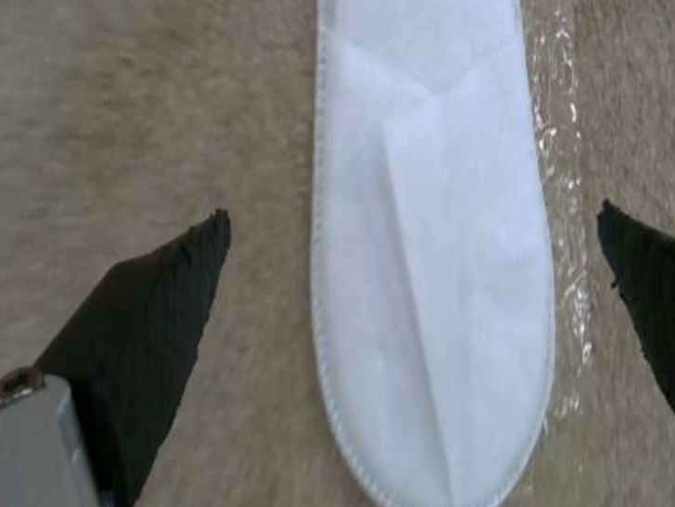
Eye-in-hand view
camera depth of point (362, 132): 19.4 centimetres
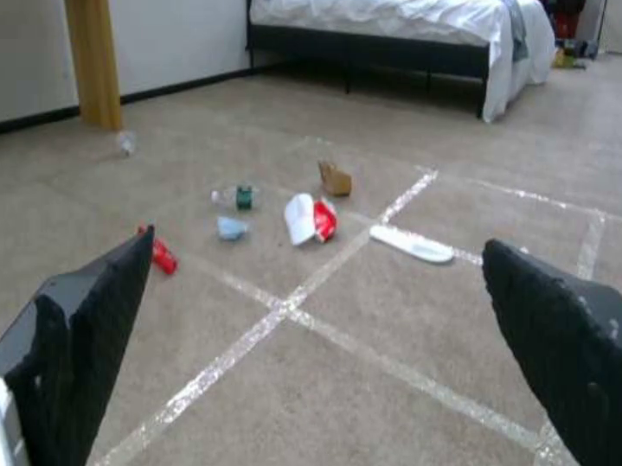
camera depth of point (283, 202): 165.8 centimetres
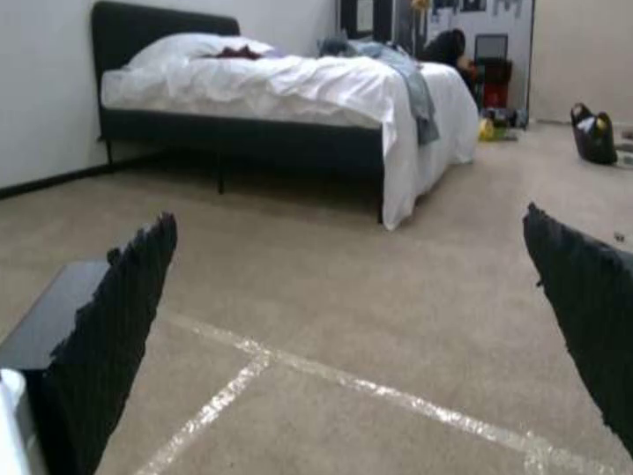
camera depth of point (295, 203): 231.4 centimetres
